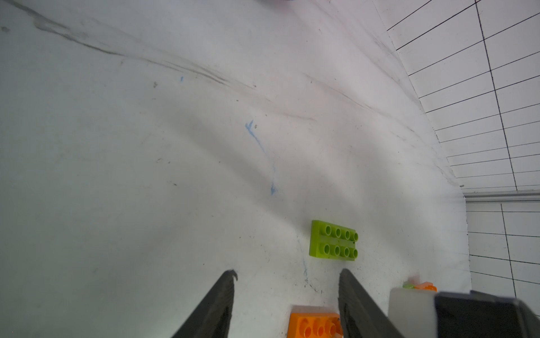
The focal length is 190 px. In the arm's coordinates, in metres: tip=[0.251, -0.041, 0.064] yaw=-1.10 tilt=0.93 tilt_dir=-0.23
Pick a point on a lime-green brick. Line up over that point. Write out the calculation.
Lime-green brick: pixel (330, 244)
Going straight down, the gripper lands at: (229, 257)
Error right in the picture ≈ 0.103 m
Error up in the picture ≈ -0.002 m
Picture right, in the arm's axes = (cos(yaw), sin(yaw)) = (cos(-1.10), sin(-1.10)) = (0.454, -0.891)
Picture up, in the arm's axes = (-sin(yaw), cos(yaw)) = (0.891, 0.454)
Move = error right × picture right + error up × picture up = 0.103 × (0.454, -0.891) + (-0.002) × (0.891, 0.454) = (0.045, -0.093) m
Target = tip + move = (0.251, -0.041) + (0.045, -0.093) = (0.296, -0.134) m
Distance to move = √(0.045² + (-0.093)²) = 0.103 m
Lined up to begin with (within 0.02 m)? 0.103 ≥ 0.02, so no
